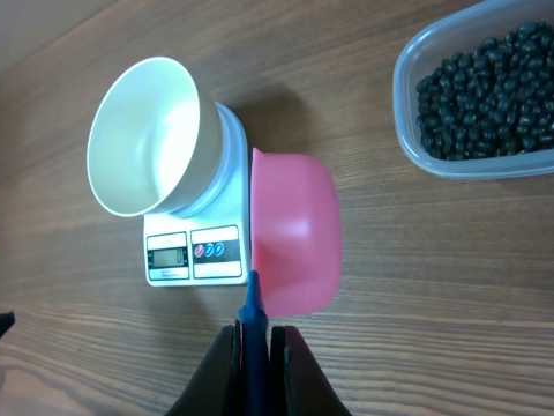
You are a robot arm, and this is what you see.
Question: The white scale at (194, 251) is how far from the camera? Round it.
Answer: 17in.

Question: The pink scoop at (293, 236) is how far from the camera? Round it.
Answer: 5in.

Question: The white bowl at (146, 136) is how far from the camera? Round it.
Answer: 18in.

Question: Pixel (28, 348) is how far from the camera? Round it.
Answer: 23in.

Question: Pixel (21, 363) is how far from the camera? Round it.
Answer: 24in.

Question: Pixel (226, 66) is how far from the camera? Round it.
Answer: 18in.

